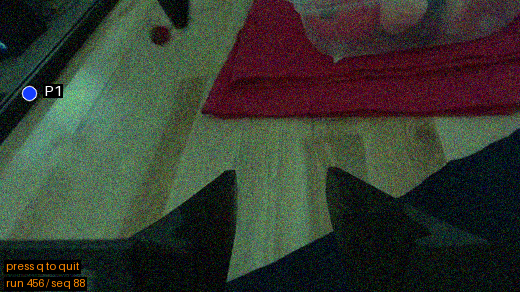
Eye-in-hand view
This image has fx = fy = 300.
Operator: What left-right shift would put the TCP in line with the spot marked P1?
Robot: left: 10.9 inches
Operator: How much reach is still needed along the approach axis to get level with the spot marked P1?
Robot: ~9.7 inches
